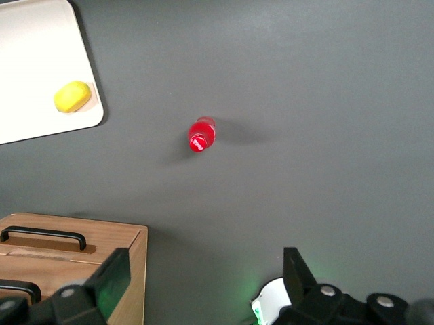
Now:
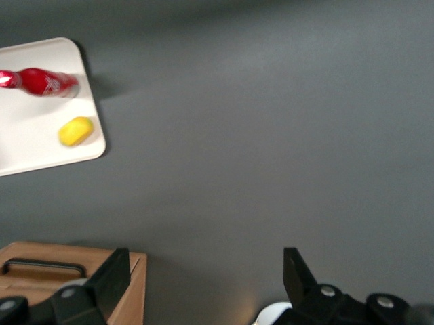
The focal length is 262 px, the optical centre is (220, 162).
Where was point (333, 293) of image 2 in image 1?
on the gripper
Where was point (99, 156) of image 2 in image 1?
[97, 124]
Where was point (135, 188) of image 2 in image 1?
[135, 158]
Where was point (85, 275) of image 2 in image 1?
[85, 245]
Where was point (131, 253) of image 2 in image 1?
[132, 225]
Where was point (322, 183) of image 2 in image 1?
[330, 154]
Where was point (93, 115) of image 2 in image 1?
[90, 80]
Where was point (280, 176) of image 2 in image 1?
[286, 146]
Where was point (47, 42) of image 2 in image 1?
out of view
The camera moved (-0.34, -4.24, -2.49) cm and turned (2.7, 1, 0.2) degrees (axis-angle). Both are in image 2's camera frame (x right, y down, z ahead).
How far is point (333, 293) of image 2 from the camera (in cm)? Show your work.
In image 1: it moves with the camera, so can't triangulate
Depth ≈ 9.2 cm
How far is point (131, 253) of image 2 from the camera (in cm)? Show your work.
In image 1: (132, 225)
Lens distortion: small
Corrected for the turn = (132, 225) rotated by (-2.7, -1, -0.2) degrees = (126, 239)
Parallax in y = 239 − 253 = -14 px
Pixels from centre = 239 − 162 = 77 px
Depth = (focal length × move down − pixels from centre × move ahead) ÷ parallax = (262 × (-4.24) − 77 × (-2.49)) ÷ (-14) = (-1110.88 − (-191.73)) ÷ (-14) = -919.15 ÷ (-14) = 65.7 cm
